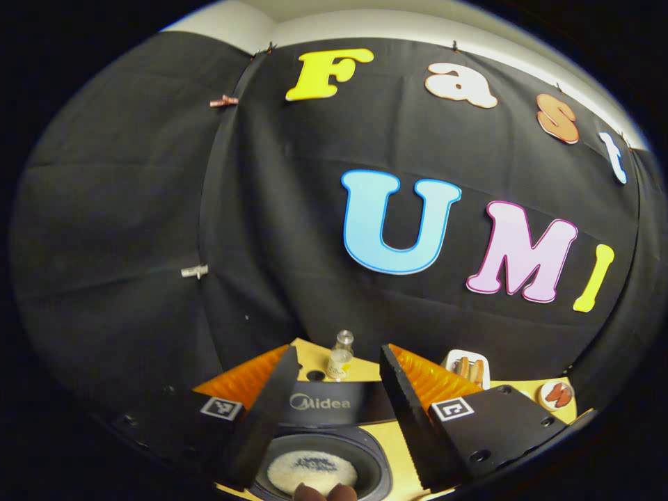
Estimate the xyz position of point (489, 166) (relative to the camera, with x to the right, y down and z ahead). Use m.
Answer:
(0.430, -0.271, 0.477)

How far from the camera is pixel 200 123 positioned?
0.58 metres

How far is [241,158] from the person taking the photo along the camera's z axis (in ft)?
2.34

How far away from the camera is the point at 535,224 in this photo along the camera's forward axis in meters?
0.45

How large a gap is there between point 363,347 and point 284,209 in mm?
591

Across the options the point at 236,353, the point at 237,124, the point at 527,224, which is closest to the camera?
the point at 527,224

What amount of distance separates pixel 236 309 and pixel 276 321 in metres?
0.17

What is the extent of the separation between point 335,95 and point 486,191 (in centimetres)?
58.5

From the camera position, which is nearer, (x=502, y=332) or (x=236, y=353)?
(x=502, y=332)

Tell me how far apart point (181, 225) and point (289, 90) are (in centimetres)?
67.9

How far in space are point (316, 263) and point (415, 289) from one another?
1.035 ft

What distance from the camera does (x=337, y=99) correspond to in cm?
58.6

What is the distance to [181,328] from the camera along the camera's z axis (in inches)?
25.53

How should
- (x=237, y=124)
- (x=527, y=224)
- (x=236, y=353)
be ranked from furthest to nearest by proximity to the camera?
(x=236, y=353), (x=237, y=124), (x=527, y=224)

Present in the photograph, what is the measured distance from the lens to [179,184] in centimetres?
59.8

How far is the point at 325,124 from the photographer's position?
2.026ft

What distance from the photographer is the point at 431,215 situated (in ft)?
1.87

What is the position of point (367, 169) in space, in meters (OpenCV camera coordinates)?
(0.092, -0.265, 0.607)

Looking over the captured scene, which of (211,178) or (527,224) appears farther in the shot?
(211,178)

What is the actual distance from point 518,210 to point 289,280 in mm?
756

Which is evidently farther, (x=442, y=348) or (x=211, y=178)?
(x=211, y=178)

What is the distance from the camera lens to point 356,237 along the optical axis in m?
0.66

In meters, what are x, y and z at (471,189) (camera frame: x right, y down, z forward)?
(0.373, -0.193, 0.515)
